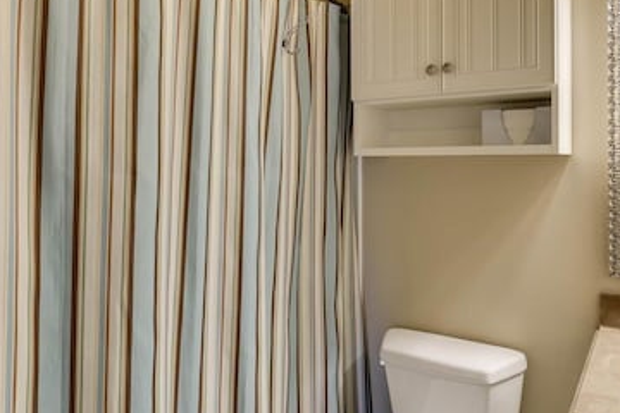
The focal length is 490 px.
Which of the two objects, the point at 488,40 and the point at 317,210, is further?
the point at 317,210

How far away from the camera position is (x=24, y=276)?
1010 mm

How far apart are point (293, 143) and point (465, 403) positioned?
919 mm

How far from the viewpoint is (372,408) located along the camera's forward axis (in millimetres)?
1869

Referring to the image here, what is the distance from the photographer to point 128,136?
1.10 m

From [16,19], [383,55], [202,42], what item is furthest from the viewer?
[383,55]

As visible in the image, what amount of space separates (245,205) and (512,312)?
2.91 feet

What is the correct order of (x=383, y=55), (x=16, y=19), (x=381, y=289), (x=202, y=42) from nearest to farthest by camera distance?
(x=16, y=19) → (x=202, y=42) → (x=383, y=55) → (x=381, y=289)

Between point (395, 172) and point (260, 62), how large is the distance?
25.4 inches

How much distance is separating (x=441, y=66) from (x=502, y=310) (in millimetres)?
794

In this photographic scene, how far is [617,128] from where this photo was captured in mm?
1225

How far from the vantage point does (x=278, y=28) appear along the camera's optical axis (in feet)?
4.58

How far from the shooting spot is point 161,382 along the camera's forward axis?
45.9 inches

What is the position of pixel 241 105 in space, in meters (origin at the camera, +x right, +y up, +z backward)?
(-0.17, 0.27, -1.29)

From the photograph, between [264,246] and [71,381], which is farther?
[264,246]

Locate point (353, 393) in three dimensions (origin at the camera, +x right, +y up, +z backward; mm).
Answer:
(172, -663, -1809)

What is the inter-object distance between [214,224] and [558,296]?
3.32ft

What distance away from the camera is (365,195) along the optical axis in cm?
181

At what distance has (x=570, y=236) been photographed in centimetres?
135

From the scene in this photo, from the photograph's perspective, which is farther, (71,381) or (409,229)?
(409,229)

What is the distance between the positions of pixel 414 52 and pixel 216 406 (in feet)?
3.61

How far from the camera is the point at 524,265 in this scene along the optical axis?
4.76 feet

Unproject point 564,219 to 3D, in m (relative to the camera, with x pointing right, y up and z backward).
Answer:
(0.76, -0.04, -1.36)
